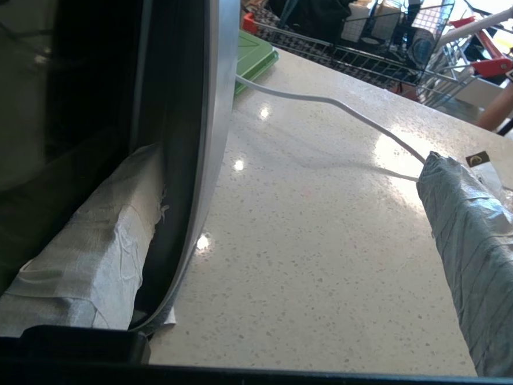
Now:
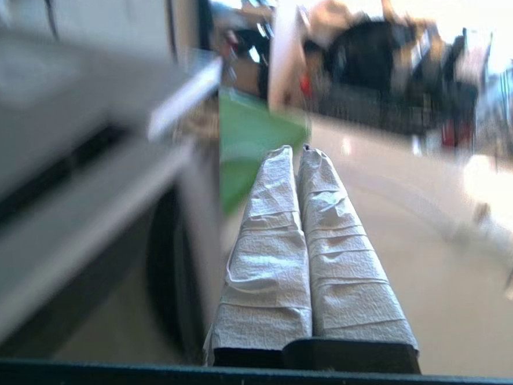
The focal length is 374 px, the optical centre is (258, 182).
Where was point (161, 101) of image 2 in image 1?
out of view
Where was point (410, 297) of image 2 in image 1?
[407, 254]
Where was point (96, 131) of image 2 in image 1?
out of view
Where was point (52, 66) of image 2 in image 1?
out of view
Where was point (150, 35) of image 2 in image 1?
out of view
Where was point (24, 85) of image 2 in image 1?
out of view
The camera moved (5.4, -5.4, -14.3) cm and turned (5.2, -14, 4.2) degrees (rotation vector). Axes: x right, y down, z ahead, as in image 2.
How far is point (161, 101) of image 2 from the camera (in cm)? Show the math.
In image 1: out of view, so can't triangulate
Depth by eye ~ 22.0 cm
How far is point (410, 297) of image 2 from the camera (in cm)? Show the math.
In image 1: (407, 254)
Lens distortion: small
With the camera's turn undone = (407, 254) rotated by (-5.2, 14, -4.2) degrees = (540, 287)
Parallax in x = 540 - 410 = 130 px
Pixels from centre = 540 - 258 = 282 px
Depth = (focal length * move right - pixels from centre * move ahead) / parallax = (374 * 5.4 - 282 * (-14.3)) / 130 = (2019.6 - (-4032.6)) / 130 = 6052.2 / 130 = 46.6 cm
